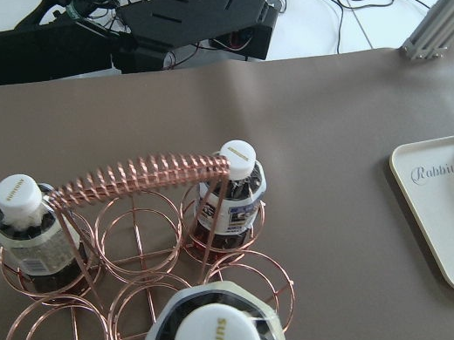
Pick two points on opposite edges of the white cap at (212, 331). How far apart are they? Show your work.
Physical size: about 3.2 cm
Endpoints: (177, 331), (257, 331)
Size in pixels = 257 - 177 = 80 px
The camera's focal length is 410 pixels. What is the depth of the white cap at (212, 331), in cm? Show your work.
Depth = focal length * physical size / size in pixels = 410 * 3.2 / 80 = 16.4 cm
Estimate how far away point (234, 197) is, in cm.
35.1
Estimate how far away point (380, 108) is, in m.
0.639
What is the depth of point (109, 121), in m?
0.590
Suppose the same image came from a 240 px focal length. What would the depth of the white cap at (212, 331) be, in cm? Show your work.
Depth = focal length * physical size / size in pixels = 240 * 3.2 / 80 = 9.6 cm
